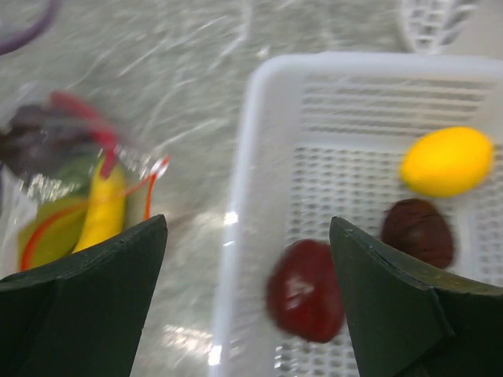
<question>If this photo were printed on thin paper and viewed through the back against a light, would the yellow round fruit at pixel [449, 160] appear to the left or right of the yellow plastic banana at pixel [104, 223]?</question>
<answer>Left</answer>
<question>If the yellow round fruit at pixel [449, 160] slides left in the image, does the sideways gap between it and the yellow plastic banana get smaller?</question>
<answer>Yes</answer>
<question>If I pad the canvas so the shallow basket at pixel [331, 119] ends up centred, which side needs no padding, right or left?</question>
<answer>Left</answer>
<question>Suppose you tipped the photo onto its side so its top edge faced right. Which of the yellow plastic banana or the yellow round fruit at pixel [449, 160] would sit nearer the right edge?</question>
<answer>The yellow round fruit</answer>
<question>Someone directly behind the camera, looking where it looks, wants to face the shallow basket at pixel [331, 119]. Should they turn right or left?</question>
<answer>Right</answer>
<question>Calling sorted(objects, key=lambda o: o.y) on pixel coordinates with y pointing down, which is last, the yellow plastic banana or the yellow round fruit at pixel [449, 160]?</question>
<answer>The yellow plastic banana</answer>
